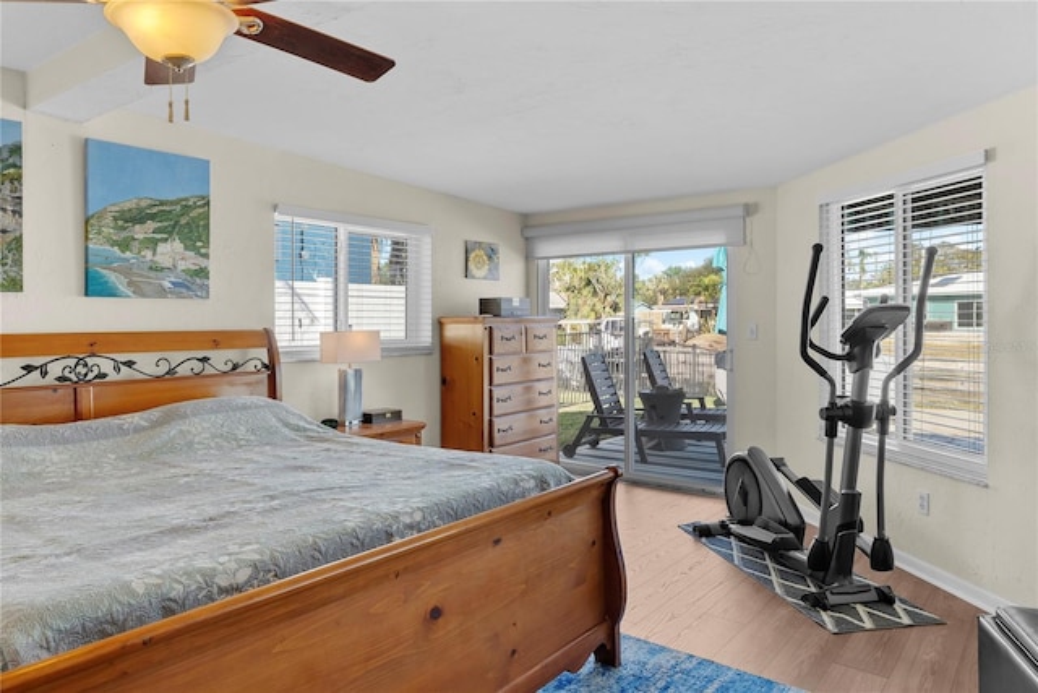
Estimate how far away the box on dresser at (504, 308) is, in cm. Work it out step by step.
Endpoints: (478, 307), (530, 307)
Actual size ≈ 38.2 cm
Size in the image = 530 - 478 = 52 px
Focal length ≈ 710 px
Distance = focal length × actual size / size in the image = 710 × 38.2 / 52 = 521.6 cm
